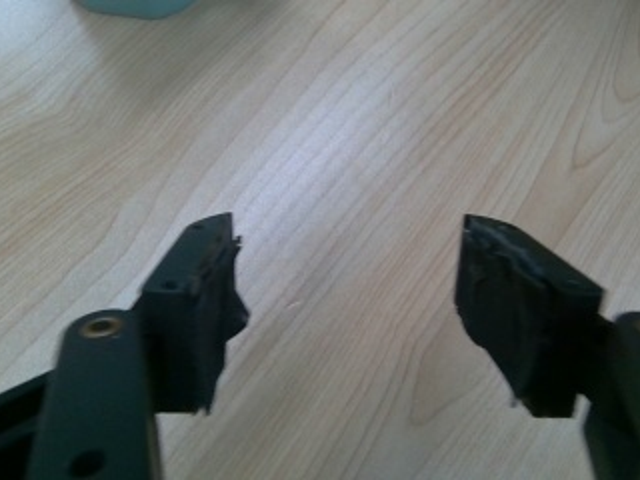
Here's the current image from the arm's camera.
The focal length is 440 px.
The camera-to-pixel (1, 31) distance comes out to 0.18m.
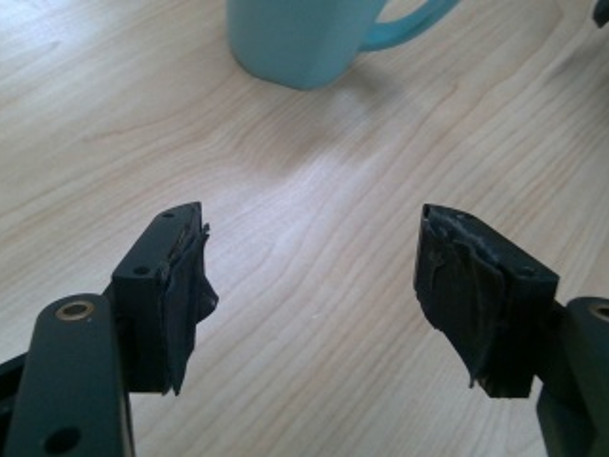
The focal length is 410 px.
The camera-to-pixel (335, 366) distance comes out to 0.17m.
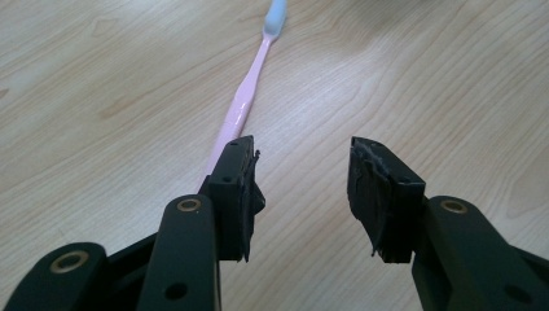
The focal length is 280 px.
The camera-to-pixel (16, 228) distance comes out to 0.16m.
